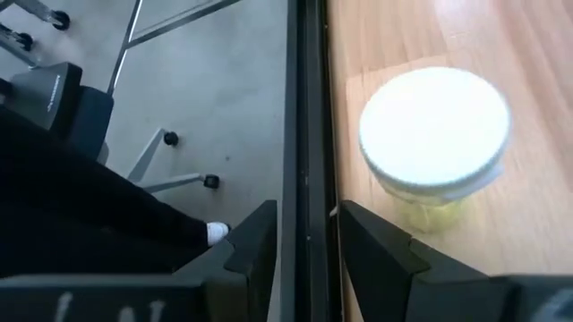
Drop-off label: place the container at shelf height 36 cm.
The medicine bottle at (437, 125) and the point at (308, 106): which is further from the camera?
the point at (308, 106)
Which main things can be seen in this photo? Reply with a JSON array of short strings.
["container with a white lid", "wooden surface", "black gripper fingers", "dark edge rail", "grey floor", "chair legs with casters", "person's leg in dark clothing"]
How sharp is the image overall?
Slightly blurry and soft
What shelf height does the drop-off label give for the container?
The label gives a shelf height of 36 cm.
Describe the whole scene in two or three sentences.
A black gripper reaches in from the bottom of the view, beside a white-lidded container standing on a light wooden surface. A dark rail runs along the edge of the surface. To the left is a grey floor with wheeled chair legs and part of a person in dark clothing.
